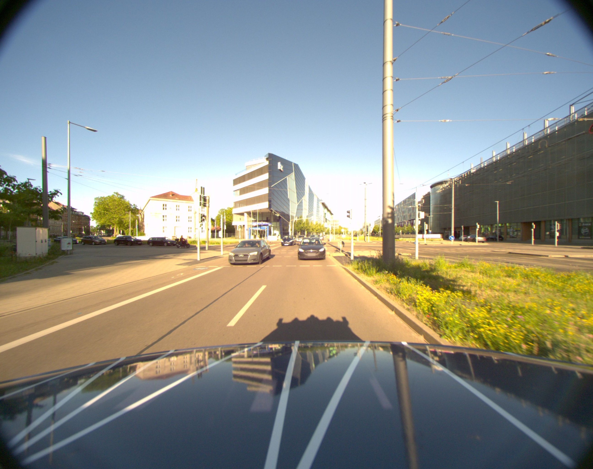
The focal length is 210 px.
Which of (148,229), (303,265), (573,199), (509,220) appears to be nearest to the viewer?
(303,265)

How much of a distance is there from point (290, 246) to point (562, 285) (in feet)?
76.7

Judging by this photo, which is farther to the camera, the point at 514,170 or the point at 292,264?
the point at 514,170

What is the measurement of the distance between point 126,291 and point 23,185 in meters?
14.2

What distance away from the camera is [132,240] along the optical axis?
3404 cm

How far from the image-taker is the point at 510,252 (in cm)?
1869

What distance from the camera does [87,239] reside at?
3652 centimetres

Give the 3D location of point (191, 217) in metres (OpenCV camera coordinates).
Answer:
(-36.19, -6.68, 71.07)

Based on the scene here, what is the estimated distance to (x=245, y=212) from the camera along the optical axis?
63.2 m

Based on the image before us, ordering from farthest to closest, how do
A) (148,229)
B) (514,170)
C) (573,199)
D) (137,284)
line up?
(148,229) > (514,170) > (573,199) > (137,284)

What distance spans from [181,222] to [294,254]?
6211 centimetres

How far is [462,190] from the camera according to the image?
7668 cm

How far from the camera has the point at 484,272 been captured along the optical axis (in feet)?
26.6

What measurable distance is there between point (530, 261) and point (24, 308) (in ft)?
74.8

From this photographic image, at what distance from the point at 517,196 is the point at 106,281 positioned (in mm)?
74608

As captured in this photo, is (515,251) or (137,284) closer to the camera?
(137,284)

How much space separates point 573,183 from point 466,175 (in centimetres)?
3730

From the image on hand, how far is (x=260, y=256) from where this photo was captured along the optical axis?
454 inches

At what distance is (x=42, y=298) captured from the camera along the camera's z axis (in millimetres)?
5797

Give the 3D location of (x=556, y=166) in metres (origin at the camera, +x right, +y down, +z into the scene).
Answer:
(50.04, -13.66, 40.32)

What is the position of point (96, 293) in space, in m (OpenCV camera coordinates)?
(-6.32, 1.78, 6.54)

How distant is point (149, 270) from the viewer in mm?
10261

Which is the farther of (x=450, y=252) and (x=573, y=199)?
(x=573, y=199)
